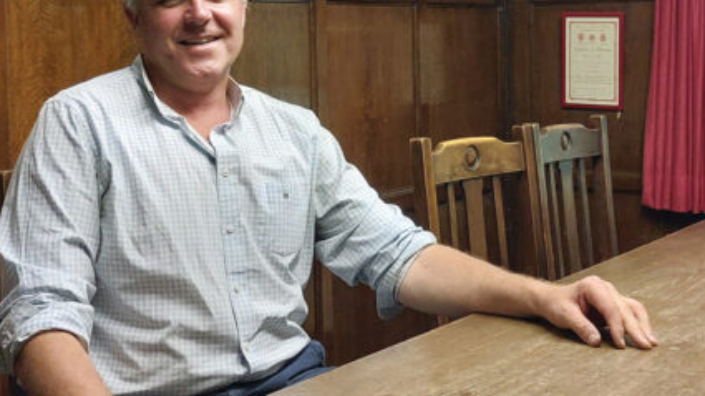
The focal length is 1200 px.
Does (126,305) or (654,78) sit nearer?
(126,305)

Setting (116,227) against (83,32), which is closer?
(116,227)

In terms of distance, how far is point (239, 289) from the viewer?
190cm

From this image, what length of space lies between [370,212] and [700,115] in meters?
2.15

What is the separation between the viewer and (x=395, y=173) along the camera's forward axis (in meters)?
3.74

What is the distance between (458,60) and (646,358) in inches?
103

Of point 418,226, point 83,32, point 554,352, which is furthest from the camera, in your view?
point 83,32

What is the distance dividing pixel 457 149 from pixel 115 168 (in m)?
0.80

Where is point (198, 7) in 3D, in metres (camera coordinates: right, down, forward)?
(-0.25, -0.30, 1.93)

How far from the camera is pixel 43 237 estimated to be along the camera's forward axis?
1.73 metres

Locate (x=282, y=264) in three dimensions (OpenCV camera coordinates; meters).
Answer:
(-0.11, 0.11, 2.00)

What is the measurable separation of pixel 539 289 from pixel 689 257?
0.69 m

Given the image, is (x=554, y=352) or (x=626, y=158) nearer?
(x=554, y=352)

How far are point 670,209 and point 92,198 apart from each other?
262 cm

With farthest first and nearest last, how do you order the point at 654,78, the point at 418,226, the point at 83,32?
the point at 654,78
the point at 83,32
the point at 418,226

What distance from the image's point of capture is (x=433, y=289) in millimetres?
1925

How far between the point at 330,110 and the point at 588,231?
922mm

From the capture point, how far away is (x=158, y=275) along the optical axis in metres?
1.83

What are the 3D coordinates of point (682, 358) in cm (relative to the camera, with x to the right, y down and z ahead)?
(43, 21, 153)

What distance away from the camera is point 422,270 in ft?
6.40

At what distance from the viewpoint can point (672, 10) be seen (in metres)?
3.92

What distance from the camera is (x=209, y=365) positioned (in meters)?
1.86

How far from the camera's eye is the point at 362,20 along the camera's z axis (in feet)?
11.8
